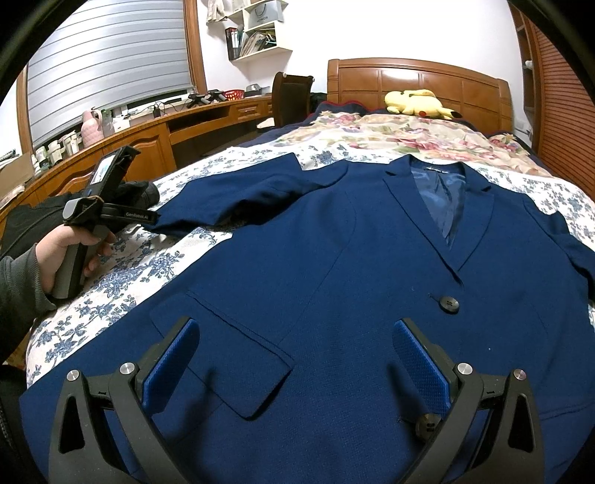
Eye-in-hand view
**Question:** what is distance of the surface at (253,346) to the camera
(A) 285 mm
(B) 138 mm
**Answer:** (B) 138 mm

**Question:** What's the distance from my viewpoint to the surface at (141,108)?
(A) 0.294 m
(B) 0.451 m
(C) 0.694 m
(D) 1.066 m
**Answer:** (D) 1.066 m

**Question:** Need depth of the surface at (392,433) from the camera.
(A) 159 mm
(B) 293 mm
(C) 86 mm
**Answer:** (C) 86 mm

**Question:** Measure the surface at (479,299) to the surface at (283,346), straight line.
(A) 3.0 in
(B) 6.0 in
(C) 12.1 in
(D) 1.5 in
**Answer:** (B) 6.0 in

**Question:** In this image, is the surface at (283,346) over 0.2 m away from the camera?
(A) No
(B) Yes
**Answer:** (A) No

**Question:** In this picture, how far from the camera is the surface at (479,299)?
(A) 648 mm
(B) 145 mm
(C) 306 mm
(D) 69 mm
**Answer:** (B) 145 mm

